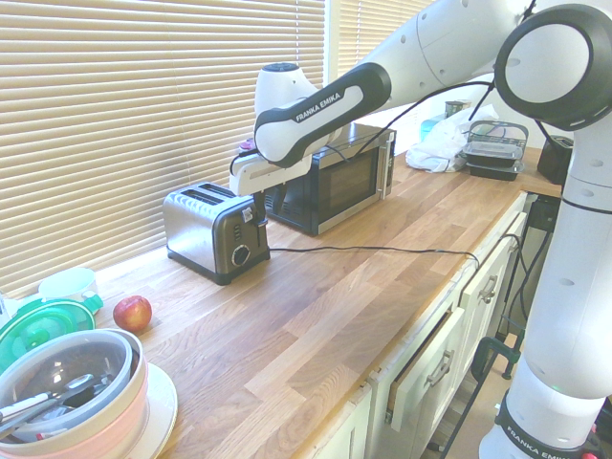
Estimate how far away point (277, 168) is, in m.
0.829
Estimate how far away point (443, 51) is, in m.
0.473
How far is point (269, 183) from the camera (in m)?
0.833
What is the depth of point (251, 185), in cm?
80.4
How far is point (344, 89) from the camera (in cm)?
53.5
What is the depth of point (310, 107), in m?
0.570
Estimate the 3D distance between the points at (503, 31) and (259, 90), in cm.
40.8
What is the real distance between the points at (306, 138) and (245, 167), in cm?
20.7
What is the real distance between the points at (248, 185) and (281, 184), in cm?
10.1
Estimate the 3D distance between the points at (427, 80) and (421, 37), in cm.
5.3
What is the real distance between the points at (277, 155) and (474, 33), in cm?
32.1
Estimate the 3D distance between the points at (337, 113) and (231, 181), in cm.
31.4
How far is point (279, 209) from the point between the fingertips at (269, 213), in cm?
2.7
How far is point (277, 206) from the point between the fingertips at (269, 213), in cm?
2.8
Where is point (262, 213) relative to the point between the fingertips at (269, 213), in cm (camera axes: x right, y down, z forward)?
-1.2, 0.1, -3.3
